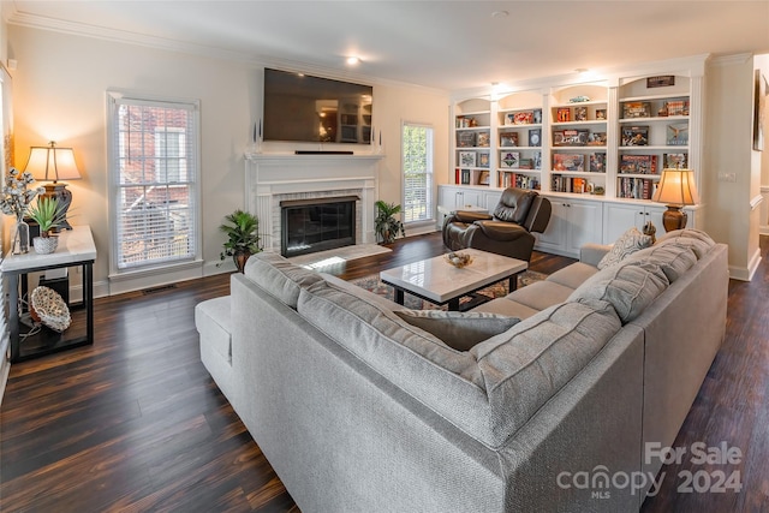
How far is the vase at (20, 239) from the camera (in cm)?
312.7
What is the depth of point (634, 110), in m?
5.727
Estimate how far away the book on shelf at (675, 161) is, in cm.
548.4
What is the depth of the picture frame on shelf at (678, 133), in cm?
546.9
